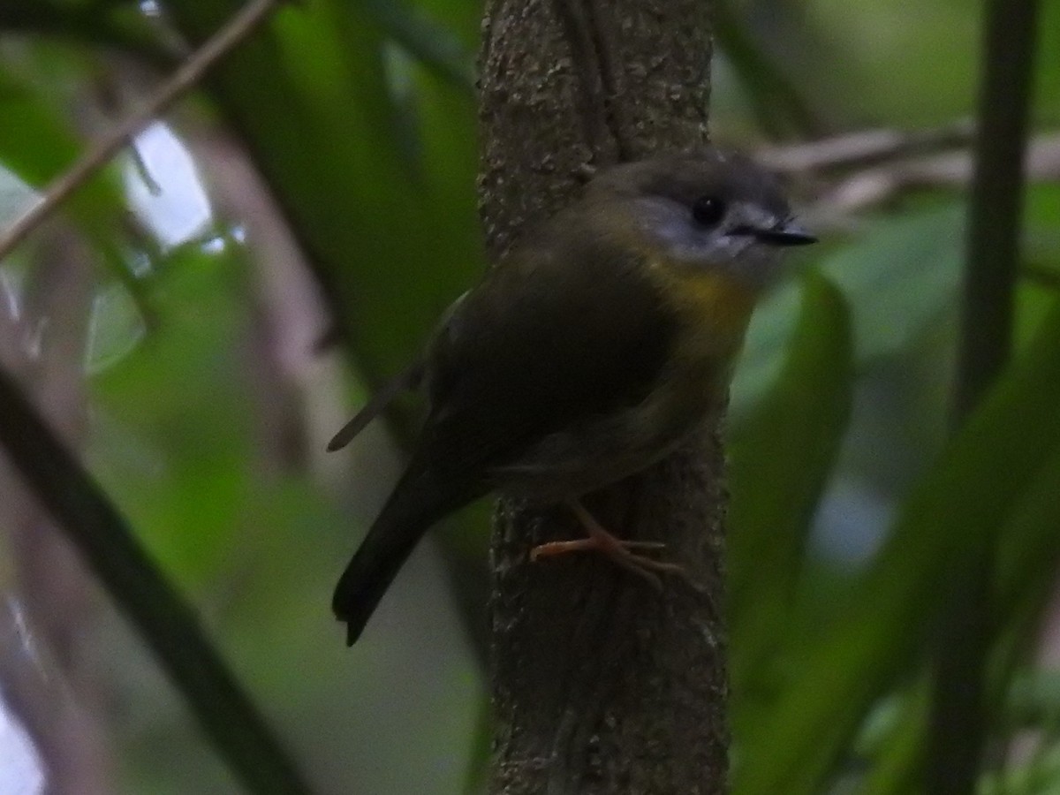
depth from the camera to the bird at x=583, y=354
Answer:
Depth: 0.475 metres.
